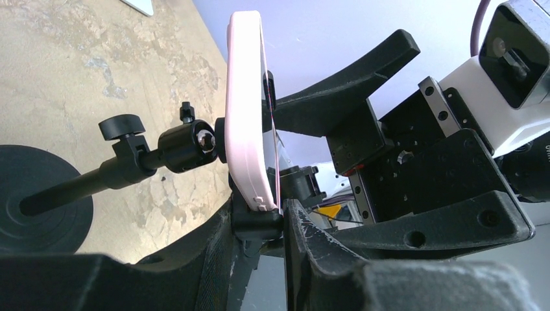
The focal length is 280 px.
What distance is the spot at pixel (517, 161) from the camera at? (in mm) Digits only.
184
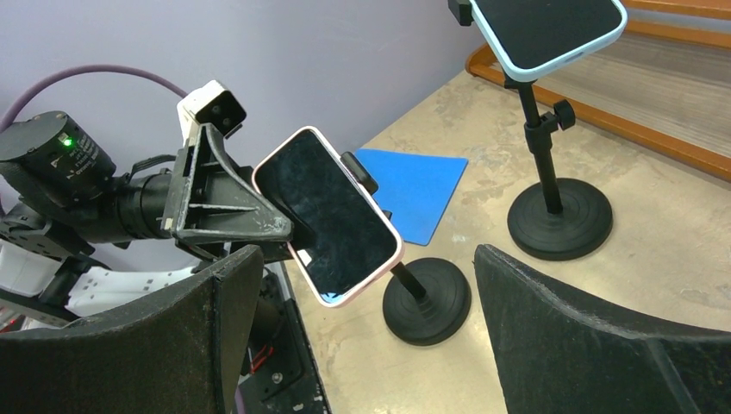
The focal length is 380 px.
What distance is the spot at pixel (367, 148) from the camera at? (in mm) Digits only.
709
